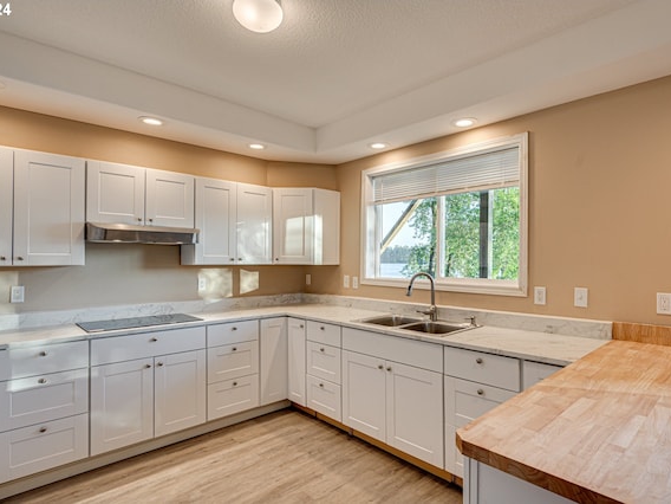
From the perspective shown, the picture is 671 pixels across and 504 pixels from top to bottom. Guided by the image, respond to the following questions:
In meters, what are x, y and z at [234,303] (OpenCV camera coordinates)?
(-0.97, 0.49, 3.71)

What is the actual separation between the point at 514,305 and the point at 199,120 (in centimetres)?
266

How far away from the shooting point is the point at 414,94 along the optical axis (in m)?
2.85

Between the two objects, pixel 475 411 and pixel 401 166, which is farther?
pixel 401 166

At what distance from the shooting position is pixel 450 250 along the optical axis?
318cm

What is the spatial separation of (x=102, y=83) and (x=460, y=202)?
2674 mm

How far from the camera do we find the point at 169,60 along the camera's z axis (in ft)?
8.00

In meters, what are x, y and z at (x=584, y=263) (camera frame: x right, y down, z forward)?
(1.53, 0.07, 2.38)

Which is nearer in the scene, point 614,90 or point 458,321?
point 614,90

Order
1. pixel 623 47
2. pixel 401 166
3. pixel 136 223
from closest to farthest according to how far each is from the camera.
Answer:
pixel 623 47 → pixel 136 223 → pixel 401 166

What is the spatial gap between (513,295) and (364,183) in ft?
5.79

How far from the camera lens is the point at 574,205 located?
242 centimetres

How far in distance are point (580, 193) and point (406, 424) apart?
1.83m

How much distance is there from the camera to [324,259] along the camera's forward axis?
3.88 meters

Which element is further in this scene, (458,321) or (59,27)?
(458,321)

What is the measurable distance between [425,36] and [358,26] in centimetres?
39

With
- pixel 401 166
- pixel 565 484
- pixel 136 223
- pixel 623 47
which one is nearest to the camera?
pixel 565 484

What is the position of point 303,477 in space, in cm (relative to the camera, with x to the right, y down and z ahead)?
(-21, 143, 244)

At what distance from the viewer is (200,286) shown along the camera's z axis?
3.53 meters

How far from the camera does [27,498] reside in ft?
7.30

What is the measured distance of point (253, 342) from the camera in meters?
3.26

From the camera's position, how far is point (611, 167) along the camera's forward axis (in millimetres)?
2279

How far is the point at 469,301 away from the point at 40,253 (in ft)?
9.80
